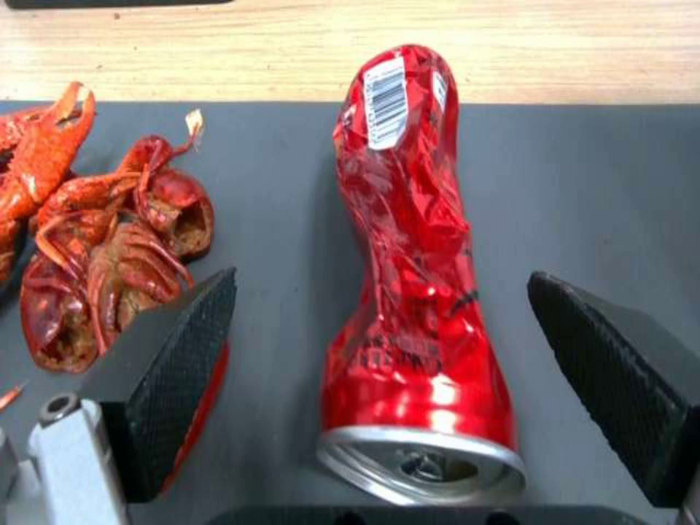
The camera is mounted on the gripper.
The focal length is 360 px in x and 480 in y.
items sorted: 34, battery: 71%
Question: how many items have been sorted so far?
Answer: 34 items

Question: Camera-to-dark mat at (598, 189) range, in cm?
Answer: 19.6 cm

Question: For my depth test, please say which of the spot at (502, 120) and the spot at (625, 485) is the farther object.
Answer: the spot at (502, 120)

Question: How far does the camera sit from the crushed red can at (407, 291), in cm?
Answer: 11.6 cm

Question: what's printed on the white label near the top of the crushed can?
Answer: a barcode with black stripes

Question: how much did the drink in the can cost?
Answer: can't tell from the photo

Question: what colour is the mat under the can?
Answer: the mat is dark grey.

Question: Taking 10 cm as the threshold, is the spot at (445, 258) beyond it from the camera?
Answer: yes

